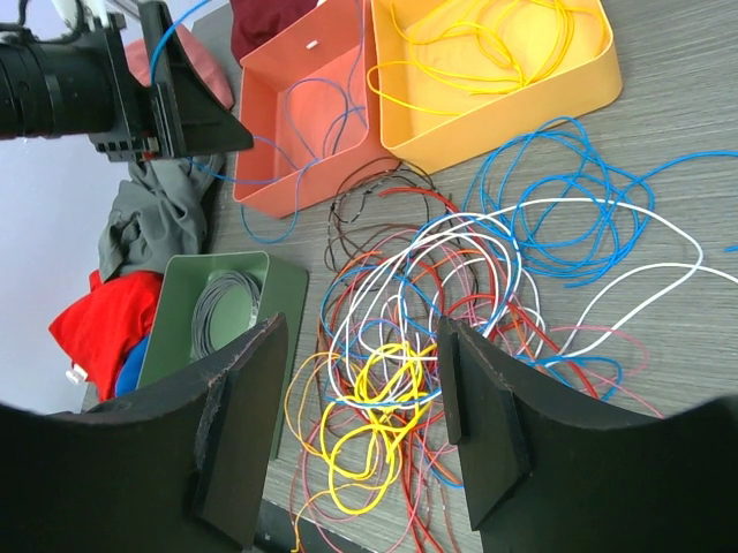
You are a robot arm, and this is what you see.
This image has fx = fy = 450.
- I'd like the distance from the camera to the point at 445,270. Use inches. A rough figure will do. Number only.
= 15
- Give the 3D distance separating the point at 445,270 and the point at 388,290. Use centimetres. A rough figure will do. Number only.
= 6
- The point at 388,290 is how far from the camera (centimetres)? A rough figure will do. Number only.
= 41
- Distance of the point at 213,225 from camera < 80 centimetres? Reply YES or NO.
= YES
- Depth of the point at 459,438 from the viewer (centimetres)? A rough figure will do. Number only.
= 12
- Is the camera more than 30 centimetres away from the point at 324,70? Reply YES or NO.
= YES
